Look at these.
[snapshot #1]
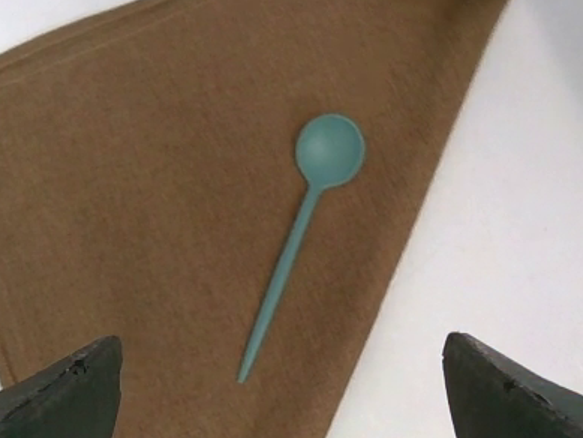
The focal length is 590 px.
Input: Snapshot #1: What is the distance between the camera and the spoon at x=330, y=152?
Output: That's 37 cm.
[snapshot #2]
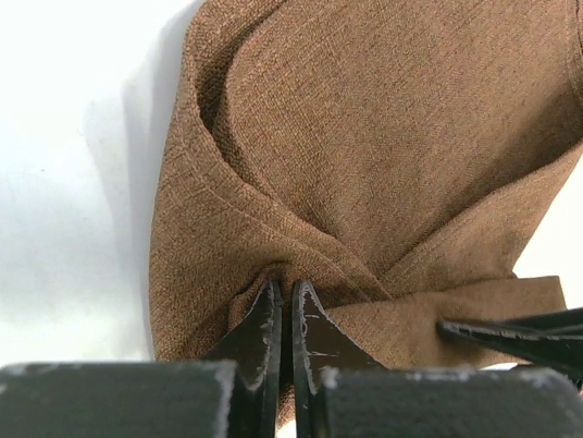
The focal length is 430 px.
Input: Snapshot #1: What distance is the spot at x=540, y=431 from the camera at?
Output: Looks like 9 cm.
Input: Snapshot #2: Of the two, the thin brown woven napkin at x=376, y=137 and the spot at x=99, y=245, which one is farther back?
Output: The thin brown woven napkin at x=376, y=137 is farther.
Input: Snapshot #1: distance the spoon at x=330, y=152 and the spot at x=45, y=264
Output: approx 20 cm
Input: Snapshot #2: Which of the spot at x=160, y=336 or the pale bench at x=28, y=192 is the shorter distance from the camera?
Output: The pale bench at x=28, y=192 is nearer the lens.
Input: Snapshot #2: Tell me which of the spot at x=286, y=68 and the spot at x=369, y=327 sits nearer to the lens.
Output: The spot at x=286, y=68 is nearer.
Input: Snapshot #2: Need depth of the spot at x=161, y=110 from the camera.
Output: The spot at x=161, y=110 sits about 11 cm away.
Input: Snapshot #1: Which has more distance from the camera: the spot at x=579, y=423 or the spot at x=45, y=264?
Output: The spot at x=45, y=264 is more distant.
